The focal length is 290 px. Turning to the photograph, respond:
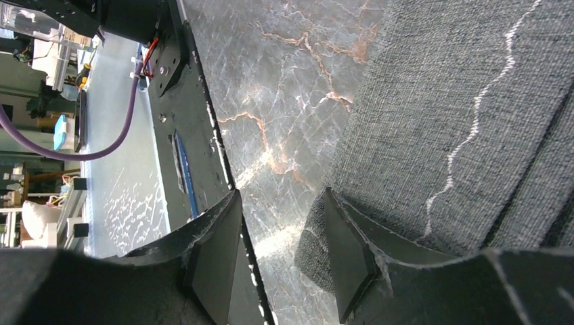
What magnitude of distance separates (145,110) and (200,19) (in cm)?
16.1

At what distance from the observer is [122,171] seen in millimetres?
452

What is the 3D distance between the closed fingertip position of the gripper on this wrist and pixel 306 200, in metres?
0.03

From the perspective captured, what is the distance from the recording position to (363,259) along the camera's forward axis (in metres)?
0.07

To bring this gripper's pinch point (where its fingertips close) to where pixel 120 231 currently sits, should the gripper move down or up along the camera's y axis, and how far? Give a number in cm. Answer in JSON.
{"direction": "down", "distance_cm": 8.7}

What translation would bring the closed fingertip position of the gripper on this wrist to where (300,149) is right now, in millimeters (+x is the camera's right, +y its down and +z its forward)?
(11, -26, 35)

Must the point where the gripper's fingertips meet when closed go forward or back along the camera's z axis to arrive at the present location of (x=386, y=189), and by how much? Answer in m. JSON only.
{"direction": "back", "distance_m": 0.018}

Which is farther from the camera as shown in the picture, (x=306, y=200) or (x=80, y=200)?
(x=80, y=200)

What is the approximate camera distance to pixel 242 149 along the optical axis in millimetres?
230

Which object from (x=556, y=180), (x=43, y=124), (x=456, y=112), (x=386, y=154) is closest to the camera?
(x=556, y=180)

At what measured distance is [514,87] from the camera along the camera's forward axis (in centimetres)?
9.8

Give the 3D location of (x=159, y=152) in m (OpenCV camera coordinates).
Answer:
(-0.149, -0.013, 0.346)

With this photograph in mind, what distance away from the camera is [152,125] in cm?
37.0

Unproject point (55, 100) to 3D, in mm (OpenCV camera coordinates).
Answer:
(-3908, -1069, 4917)

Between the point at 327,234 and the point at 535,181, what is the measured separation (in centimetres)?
7.8

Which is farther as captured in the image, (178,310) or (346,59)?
(346,59)

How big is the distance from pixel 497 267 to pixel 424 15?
123 mm

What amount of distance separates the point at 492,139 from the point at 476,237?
35 mm

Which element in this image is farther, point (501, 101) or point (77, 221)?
point (77, 221)

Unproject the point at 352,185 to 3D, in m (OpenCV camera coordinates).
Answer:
(0.033, 0.011, 0.144)

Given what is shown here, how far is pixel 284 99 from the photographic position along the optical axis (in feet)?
0.65

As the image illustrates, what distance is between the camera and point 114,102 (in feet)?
1.70

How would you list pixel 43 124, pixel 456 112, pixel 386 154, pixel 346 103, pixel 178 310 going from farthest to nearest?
pixel 43 124 > pixel 346 103 > pixel 386 154 > pixel 456 112 > pixel 178 310

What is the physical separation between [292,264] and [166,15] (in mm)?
318

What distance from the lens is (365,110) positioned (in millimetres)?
140

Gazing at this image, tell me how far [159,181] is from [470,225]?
31.9 centimetres

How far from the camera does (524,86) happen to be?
0.314 feet
